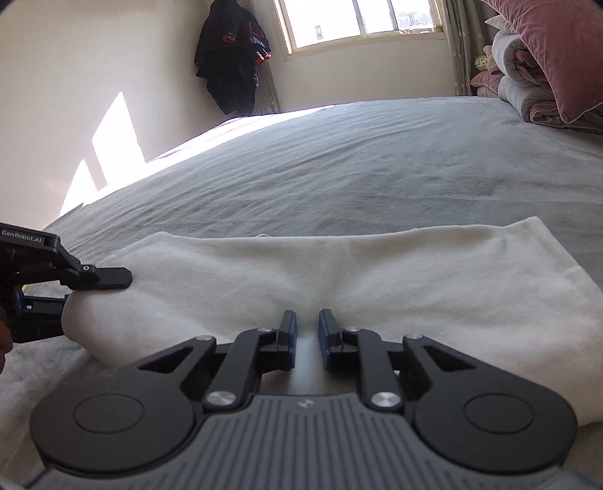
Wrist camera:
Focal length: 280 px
Input: How far from the camera would you say the spot at (434, 172) is? No need to be exact. Write numbers in words.
Output: Thirty-three centimetres
Input: I need to know which is nearer the camera, the spot at (283, 41) or the spot at (426, 191).
Output: The spot at (426, 191)
Input: distance camera the spot at (81, 257)
No need to be exact. Write numbers in words.
Output: Thirty-nine centimetres
Input: How far from the camera would you say the spot at (232, 190) is? No need to be exact. Write numbers in words.
Output: Forty-three centimetres
Input: Depth-wise, the spot at (268, 48) or the spot at (455, 130): which comes first?
Output: The spot at (455, 130)
Input: Give an estimate of the distance between the spot at (283, 41) and the spot at (232, 190). No need to be exact. Write numbers in words.
Output: Two hundred thirty-six centimetres
Input: How far do you reckon the spot at (455, 130) is from the spot at (426, 191)? No need to be exact. Write numbers in words.
Output: Thirty-four centimetres
Input: Checking: how far is the spot at (268, 48) from the spot at (81, 257)? No need to be exact. Write numbers in words.
Output: Two hundred thirty-four centimetres
